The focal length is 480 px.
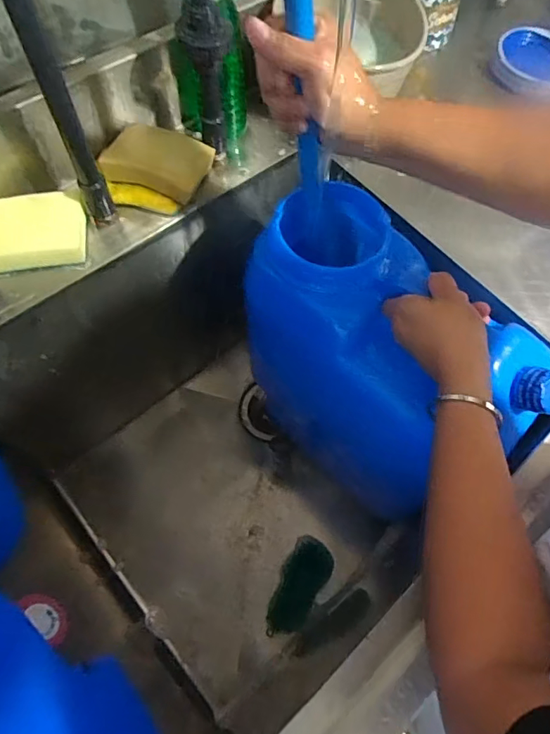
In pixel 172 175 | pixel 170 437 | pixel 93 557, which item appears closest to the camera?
pixel 172 175

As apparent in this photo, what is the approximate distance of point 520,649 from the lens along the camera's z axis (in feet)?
0.819

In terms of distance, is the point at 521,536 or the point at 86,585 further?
the point at 86,585

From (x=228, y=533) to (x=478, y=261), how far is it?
0.519 meters

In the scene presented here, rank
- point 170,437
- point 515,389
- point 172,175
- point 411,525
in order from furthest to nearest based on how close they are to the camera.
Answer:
point 170,437 → point 411,525 → point 172,175 → point 515,389

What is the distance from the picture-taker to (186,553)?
71.6cm

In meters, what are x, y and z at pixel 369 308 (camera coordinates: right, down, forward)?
(0.095, -0.058, 0.467)

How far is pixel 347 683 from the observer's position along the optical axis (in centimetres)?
34.8

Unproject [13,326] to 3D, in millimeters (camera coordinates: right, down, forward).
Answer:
(-260, -40, 493)

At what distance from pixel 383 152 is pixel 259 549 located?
581mm

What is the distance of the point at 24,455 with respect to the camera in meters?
0.749

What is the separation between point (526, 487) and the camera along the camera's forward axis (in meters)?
0.406

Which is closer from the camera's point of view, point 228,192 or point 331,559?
point 228,192

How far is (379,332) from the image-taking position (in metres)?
0.471

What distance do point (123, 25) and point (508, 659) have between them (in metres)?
0.765

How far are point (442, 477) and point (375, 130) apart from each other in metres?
0.258

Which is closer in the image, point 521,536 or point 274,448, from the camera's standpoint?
point 521,536

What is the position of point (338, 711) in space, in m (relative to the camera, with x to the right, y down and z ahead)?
(0.047, 0.250, 0.341)

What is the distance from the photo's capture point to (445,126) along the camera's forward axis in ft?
1.116

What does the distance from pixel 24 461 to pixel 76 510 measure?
0.107 metres

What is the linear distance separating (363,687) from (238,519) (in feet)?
1.344

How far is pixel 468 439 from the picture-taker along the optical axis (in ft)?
1.062

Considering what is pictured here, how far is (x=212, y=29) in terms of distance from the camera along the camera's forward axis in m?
0.437
